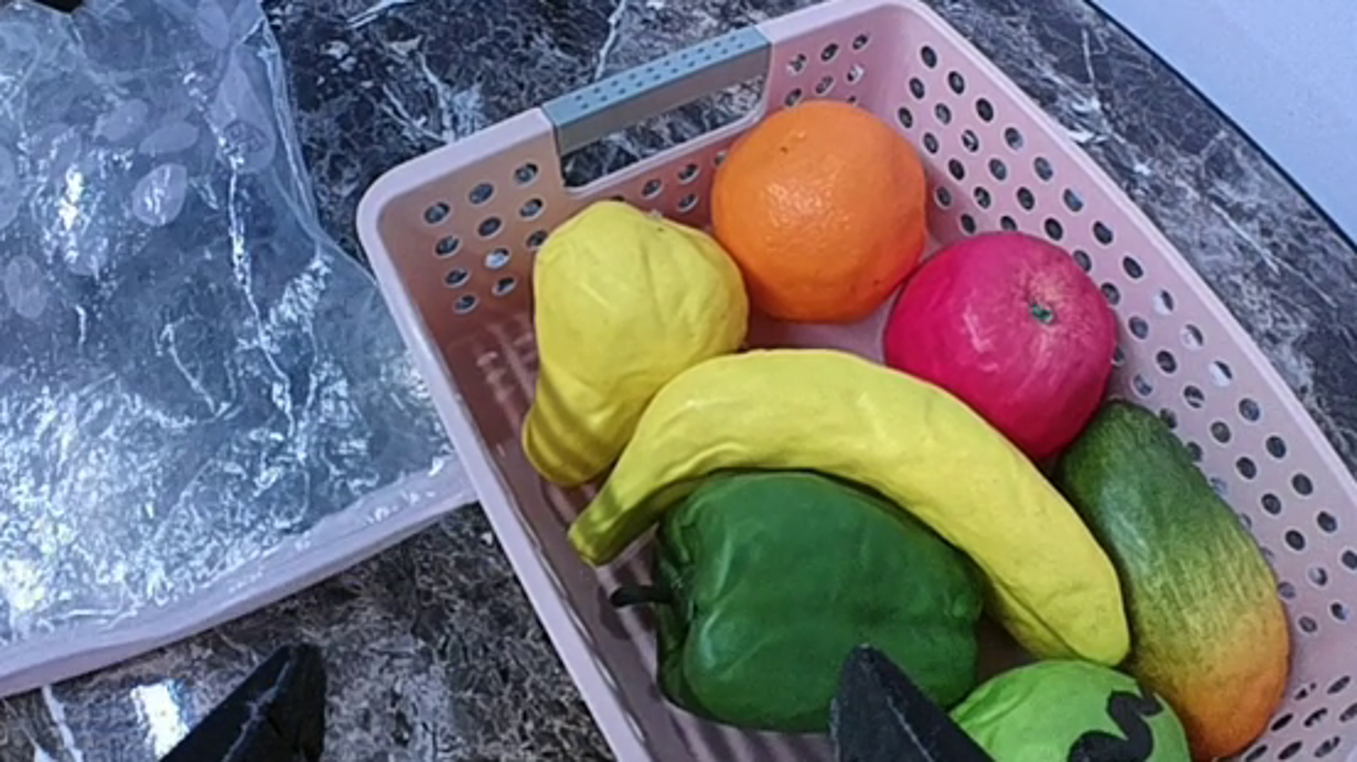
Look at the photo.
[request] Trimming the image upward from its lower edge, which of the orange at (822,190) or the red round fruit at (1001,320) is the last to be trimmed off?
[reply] the orange
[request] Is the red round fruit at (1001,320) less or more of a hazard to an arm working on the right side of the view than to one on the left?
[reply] more
